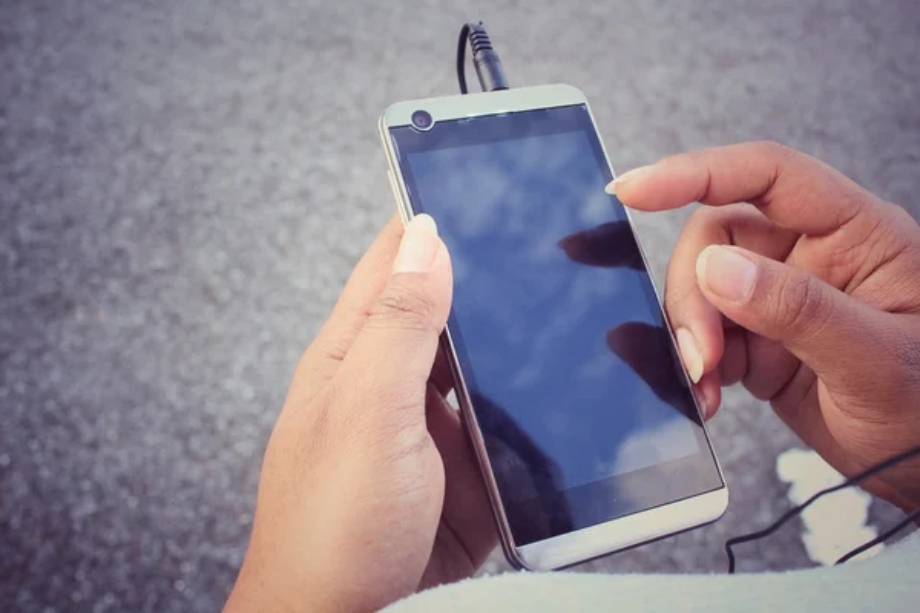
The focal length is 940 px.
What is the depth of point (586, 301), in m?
0.292
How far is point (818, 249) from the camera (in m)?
0.302
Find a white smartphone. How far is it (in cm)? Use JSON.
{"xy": [555, 328], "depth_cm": 28.7}
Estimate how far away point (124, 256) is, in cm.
41.8
